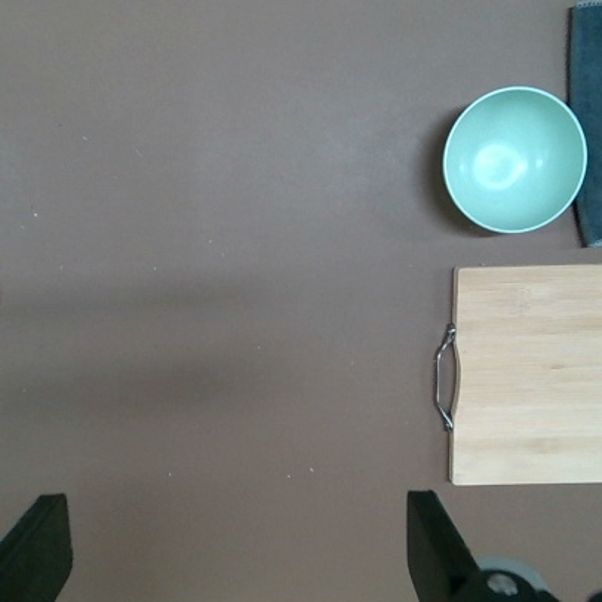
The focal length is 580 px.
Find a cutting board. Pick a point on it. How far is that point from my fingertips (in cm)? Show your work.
Where the fingertips would meet: pixel (239, 501), depth ≈ 16.4 cm
Cutting board: pixel (568, 383), depth ≈ 60.1 cm
Ahead = object depth - fingertip depth = 60.1 - 16.4 = 43.7 cm
Right of the fingertips ≈ 31.8 cm
Down from the fingertips ≈ 3.6 cm
Straight-line distance = sqrt(ahead^2 + right^2 + down^2) = sqrt(43.7^2 + 31.8^2 + 3.6^2) = 54.2 cm
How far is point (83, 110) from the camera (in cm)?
58.0
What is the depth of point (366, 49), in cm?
56.7
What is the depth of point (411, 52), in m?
0.567
